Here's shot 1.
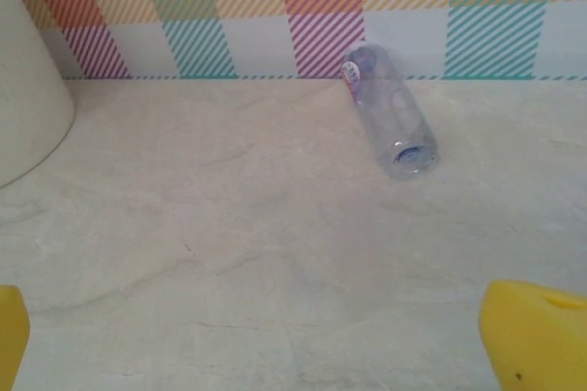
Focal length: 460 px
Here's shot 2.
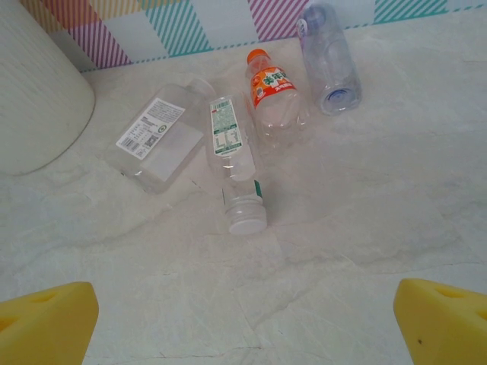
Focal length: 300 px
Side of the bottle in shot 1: right.
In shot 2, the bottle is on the right.
